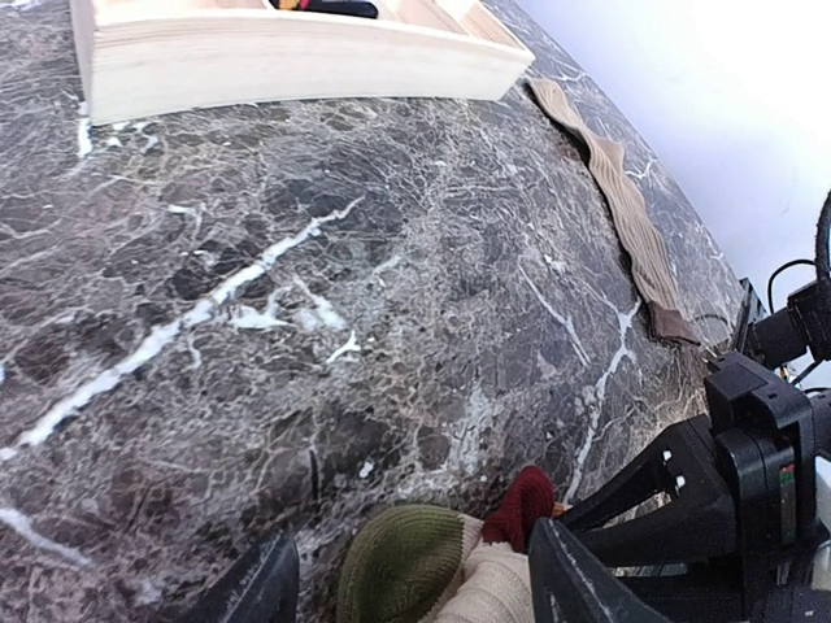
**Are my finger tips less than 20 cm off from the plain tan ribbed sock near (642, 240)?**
No.

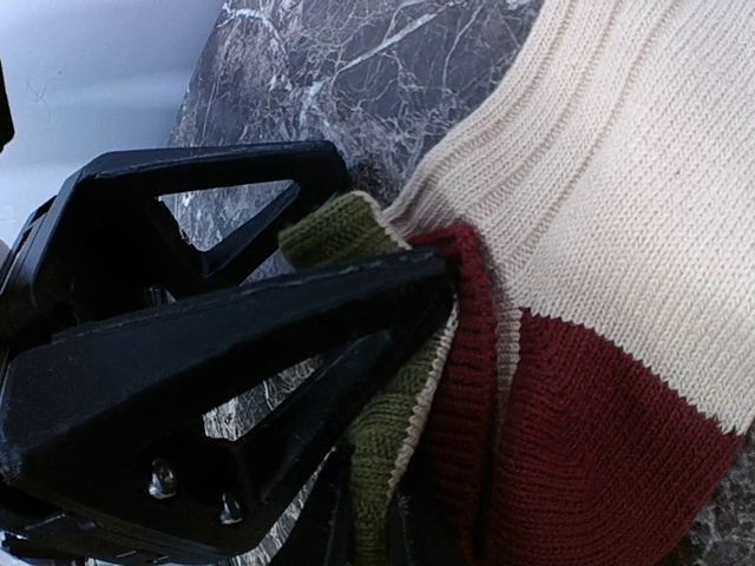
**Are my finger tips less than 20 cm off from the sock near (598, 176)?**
Yes.

